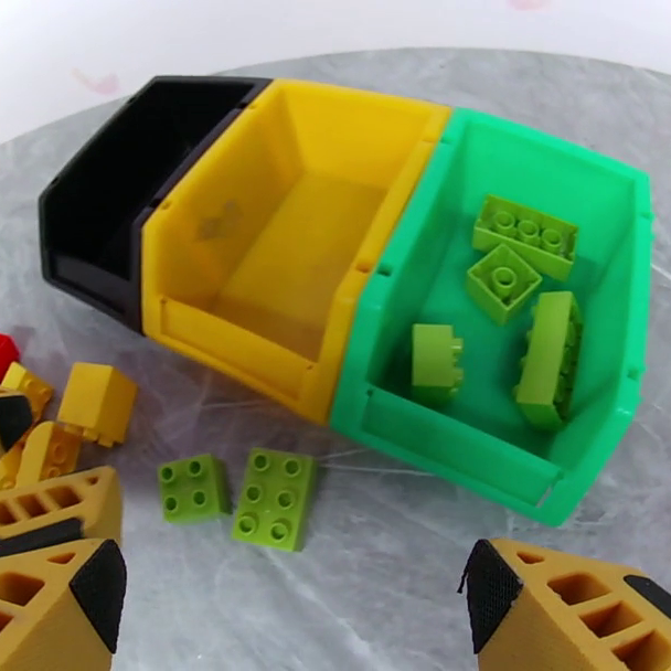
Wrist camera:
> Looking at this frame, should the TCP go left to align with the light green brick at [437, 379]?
no
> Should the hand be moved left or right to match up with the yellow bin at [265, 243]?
left
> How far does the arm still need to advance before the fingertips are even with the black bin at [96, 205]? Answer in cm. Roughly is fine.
27 cm
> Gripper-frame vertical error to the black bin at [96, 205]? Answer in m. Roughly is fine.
up: 0.03 m
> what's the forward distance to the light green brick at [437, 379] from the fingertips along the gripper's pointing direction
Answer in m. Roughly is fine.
0.12 m
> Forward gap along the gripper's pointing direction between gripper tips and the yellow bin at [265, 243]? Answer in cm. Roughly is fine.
24 cm
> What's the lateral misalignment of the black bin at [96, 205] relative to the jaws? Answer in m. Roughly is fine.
left: 0.15 m
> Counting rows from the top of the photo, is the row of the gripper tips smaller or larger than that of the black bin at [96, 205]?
larger
